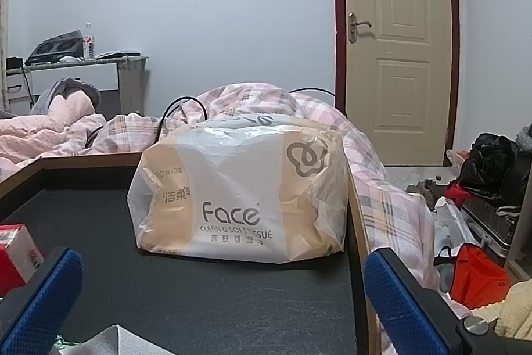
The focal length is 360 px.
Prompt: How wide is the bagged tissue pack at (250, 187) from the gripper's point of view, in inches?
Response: Close to 3.6 inches.

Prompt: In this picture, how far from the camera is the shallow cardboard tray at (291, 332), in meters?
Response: I'd estimate 0.156 meters.

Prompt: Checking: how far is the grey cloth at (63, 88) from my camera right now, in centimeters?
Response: Depth: 87.2 centimeters.

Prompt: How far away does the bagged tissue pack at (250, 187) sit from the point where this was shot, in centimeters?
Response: The bagged tissue pack at (250, 187) sits about 21.1 centimeters away.

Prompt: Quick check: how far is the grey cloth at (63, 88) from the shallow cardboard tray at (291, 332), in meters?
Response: Around 0.883 meters.

